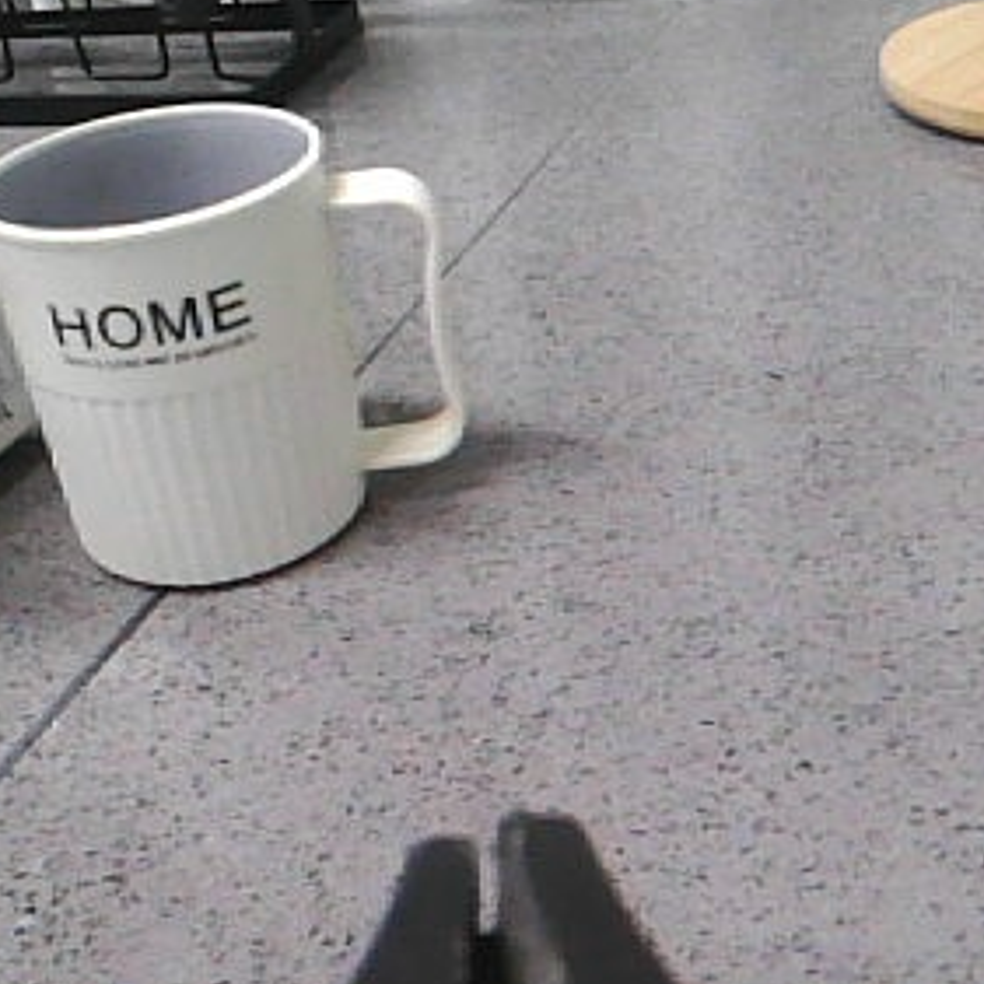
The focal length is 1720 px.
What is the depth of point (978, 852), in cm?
31.8
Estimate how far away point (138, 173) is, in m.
0.43
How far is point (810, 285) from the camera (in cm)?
52.7
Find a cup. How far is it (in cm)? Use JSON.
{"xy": [159, 243], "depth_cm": 37.2}
